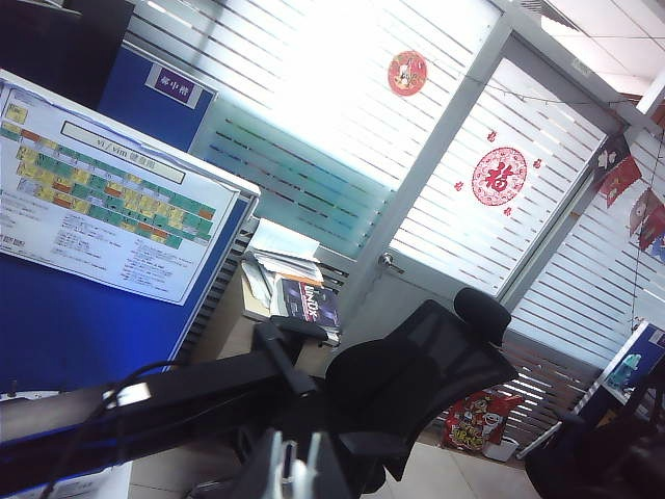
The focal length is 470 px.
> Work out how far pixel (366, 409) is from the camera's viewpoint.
~1521 millimeters
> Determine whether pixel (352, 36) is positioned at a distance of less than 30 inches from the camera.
no
